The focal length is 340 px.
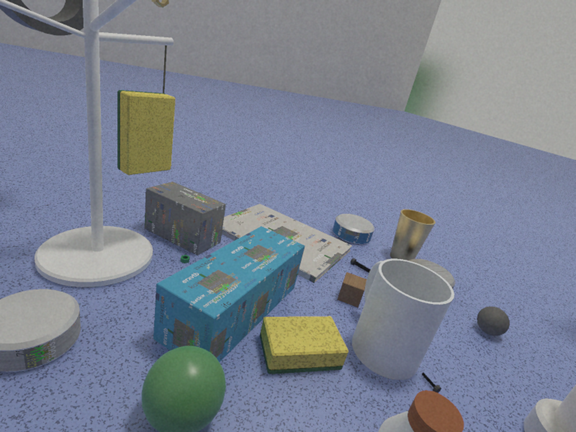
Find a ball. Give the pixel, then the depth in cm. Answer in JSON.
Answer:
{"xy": [493, 321], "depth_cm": 49.3}

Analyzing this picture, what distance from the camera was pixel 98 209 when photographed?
45.4cm

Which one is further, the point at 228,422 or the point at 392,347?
the point at 392,347

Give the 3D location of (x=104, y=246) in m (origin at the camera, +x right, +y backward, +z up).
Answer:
(-0.269, -0.494, -0.045)

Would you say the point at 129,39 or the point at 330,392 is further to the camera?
the point at 129,39

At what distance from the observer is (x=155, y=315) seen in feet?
1.19

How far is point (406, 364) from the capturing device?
0.39 metres

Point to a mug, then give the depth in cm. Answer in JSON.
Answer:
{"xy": [399, 317], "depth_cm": 36.6}

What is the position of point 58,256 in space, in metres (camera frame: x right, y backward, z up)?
(-0.308, -0.453, -0.055)

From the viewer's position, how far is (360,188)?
1.07m

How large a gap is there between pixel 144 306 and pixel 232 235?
221mm

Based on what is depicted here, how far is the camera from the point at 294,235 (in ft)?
2.15

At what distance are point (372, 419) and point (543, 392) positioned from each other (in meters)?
0.25

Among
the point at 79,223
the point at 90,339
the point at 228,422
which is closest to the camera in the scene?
the point at 228,422

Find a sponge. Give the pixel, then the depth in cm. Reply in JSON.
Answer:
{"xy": [302, 344], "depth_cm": 37.6}

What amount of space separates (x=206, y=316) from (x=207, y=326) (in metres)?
0.01

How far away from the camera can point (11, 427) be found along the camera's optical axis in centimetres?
27.2

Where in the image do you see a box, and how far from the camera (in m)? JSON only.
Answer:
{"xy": [183, 217], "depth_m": 0.535}

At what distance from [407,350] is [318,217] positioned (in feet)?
1.46

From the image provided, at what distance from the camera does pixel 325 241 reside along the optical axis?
65.9cm

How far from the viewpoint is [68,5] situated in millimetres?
468
